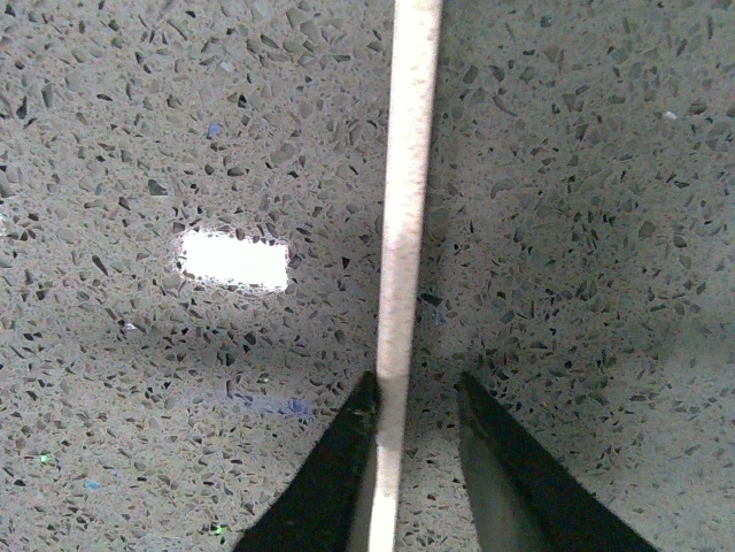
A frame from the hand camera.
### how far away is the point at column 129, row 297 from the camera in this shot
[1] 5.9 cm
[2] 9.8 cm
[2]

### Estimate how far from the lens the point at column 648, row 298 is.
[1] 9.2 cm
[2] 15.7 cm
[1]

### distance the point at column 129, row 297 and the point at column 455, row 457
[1] 16.4 cm
[2] 33.0 cm
[3] 8.1 cm
[3]

### Compared with the point at column 264, row 520, is the point at column 502, row 211 farther from the camera?
[1] Yes
[2] No
[1]

### I want to know how far the point at column 433, row 520 is from the camera.
[1] 6.2 cm
[2] 11.2 cm
[2]

### Does the point at column 530, row 174 lie farther from the camera than the point at column 455, row 457?
[1] Yes
[2] No
[2]

### How far off is the point at column 530, row 174 from the point at column 648, row 298?
[1] 6.8 cm
[2] 3.6 cm
[2]

